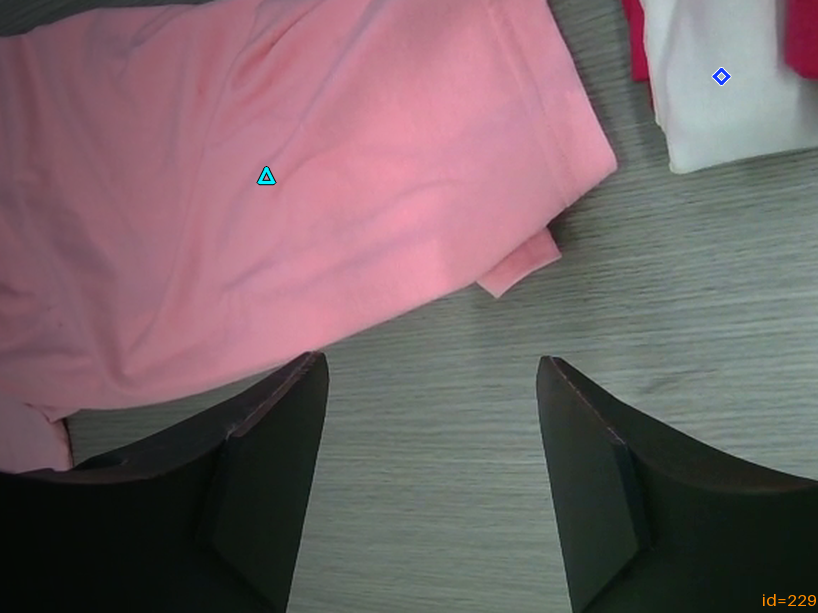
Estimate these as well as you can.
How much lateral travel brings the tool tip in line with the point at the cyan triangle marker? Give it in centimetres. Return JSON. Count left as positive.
{"left_cm": 8.1}
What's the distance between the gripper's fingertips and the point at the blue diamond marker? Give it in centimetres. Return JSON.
{"estimate_cm": 11.9}
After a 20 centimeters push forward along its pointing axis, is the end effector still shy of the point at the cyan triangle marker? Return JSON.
{"estimate": false}
